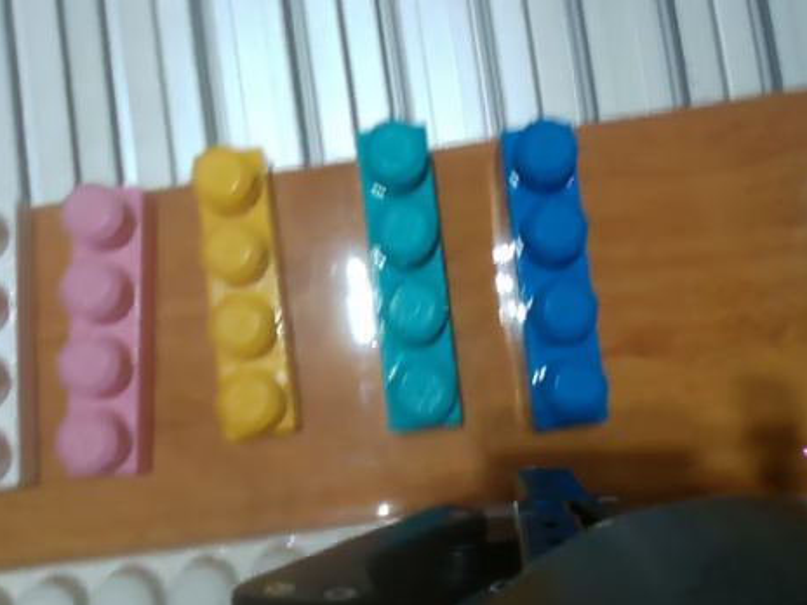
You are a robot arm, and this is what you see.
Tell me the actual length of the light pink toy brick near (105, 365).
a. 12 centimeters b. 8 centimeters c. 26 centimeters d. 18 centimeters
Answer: a. 12 centimeters
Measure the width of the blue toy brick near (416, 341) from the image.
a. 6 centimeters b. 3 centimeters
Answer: b. 3 centimeters
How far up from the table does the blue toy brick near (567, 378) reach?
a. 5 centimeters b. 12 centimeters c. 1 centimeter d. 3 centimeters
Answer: a. 5 centimeters
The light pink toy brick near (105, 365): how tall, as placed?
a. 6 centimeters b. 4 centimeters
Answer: b. 4 centimeters
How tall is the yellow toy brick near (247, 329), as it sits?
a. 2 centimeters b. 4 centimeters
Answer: b. 4 centimeters
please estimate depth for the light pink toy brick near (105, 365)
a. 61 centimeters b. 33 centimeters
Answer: b. 33 centimeters
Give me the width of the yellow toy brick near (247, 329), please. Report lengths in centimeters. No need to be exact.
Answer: 3 centimeters.
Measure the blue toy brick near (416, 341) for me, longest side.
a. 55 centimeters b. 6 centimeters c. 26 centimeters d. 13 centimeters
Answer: d. 13 centimeters
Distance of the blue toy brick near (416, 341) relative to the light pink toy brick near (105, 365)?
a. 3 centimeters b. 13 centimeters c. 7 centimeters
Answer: b. 13 centimeters
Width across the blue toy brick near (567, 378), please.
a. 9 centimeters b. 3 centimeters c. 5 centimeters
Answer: b. 3 centimeters
